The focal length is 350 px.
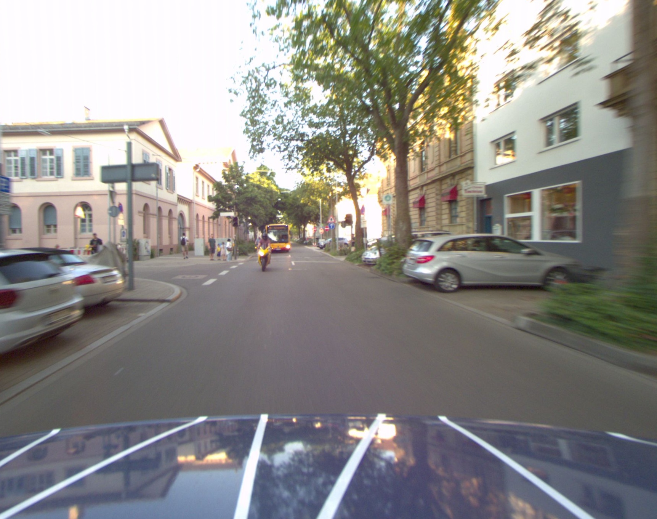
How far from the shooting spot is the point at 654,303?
17.6 ft

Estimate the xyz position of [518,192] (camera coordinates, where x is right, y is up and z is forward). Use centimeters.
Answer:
(810, 300, 1700)

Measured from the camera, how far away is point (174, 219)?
2837 cm

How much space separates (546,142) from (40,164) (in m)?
27.9

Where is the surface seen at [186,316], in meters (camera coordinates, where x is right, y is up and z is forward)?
(-3.10, -1.24, 7.11)

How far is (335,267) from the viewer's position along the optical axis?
737 inches

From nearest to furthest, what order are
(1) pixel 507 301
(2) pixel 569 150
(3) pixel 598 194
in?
(1) pixel 507 301, (3) pixel 598 194, (2) pixel 569 150

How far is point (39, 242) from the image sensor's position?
1987 centimetres

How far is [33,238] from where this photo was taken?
19.7 metres

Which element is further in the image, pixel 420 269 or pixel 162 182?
pixel 162 182

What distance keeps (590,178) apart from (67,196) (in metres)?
27.2

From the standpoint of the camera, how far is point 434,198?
83.6ft

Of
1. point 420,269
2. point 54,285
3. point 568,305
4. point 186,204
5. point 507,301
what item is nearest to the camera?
point 54,285

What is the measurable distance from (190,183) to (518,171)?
1157 inches

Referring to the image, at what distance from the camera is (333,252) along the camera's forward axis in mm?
32754

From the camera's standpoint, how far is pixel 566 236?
15.1 m

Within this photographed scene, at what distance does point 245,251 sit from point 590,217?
22173 millimetres

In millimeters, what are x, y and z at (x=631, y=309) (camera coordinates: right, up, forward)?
(3790, -619, 5332)

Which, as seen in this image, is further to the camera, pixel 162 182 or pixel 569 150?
pixel 162 182

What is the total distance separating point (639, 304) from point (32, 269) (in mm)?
8174

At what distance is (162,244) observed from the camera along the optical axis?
25828 millimetres

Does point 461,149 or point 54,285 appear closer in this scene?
point 54,285

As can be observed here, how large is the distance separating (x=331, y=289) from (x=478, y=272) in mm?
3929
